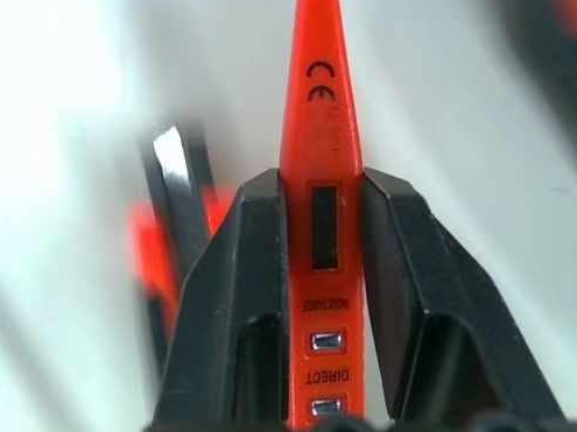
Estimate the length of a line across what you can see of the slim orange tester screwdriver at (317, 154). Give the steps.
Real size ≈ 1.6 cm
Endpoints: (280, 155), (360, 154)
Size in pixels = √((360 - 280)² + (155 - 154)²) = 80 px
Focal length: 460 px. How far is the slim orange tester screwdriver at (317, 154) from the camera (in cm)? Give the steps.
Distance = focal length · real size / size in pixels = 460 · 1.6 / 80 = 9.2 cm
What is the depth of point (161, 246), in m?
0.135
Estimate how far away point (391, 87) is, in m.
0.135
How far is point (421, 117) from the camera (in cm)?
13.5
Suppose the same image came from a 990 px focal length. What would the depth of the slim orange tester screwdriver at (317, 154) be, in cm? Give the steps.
Distance = focal length · real size / size in pixels = 990 · 1.6 / 80 = 19.8 cm
